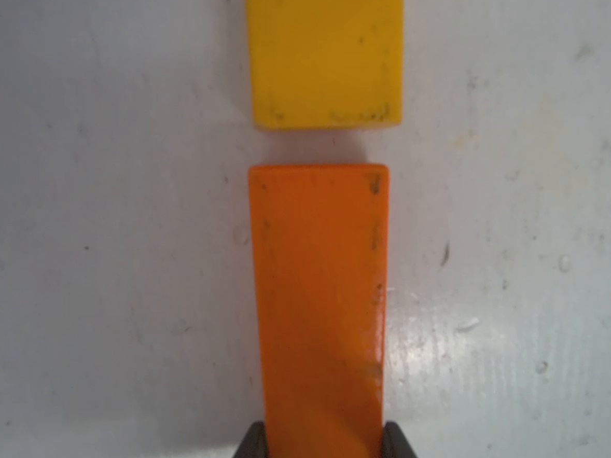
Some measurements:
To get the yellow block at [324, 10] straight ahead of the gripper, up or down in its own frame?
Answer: Up
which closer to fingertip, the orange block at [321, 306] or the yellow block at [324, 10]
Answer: The orange block
